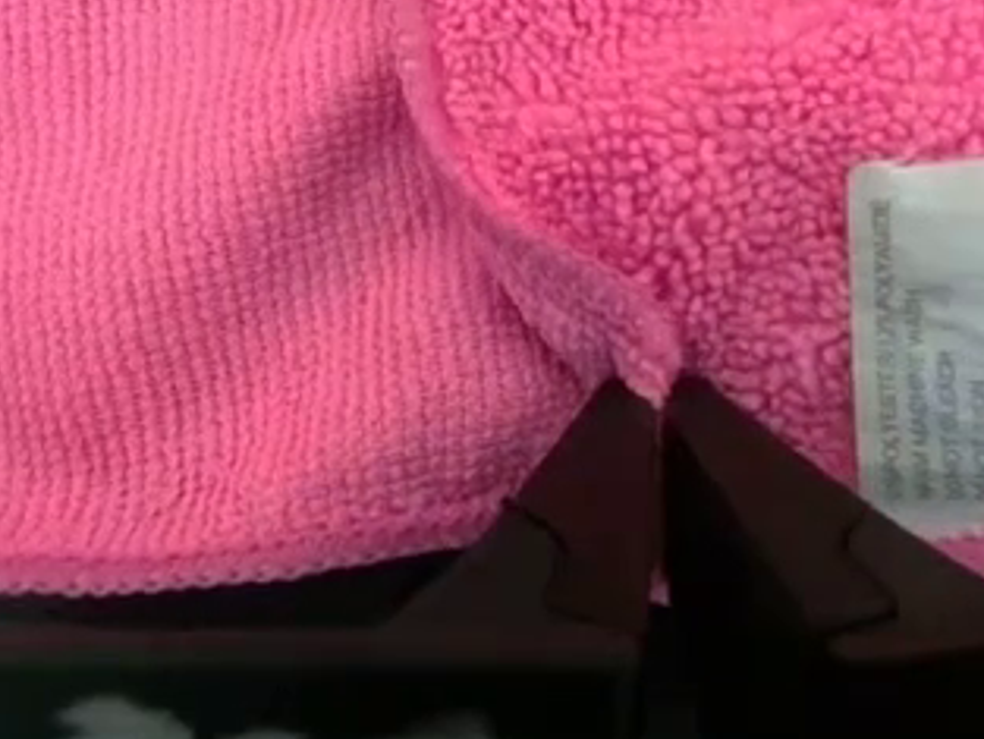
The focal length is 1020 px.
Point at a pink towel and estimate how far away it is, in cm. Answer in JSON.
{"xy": [237, 67], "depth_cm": 11.7}
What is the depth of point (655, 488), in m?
0.080
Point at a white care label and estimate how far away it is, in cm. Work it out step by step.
Pixel: (969, 410)
Opposite edges: (951, 164), (979, 531)
Size in the image = √((979 - 951)² + (531 - 164)²) = 368 px
Actual size ≈ 3.8 cm
Depth = focal length × actual size / size in the image = 1020 × 3.8 / 368 = 10.5 cm
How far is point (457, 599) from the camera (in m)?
0.061
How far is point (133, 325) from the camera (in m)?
0.111
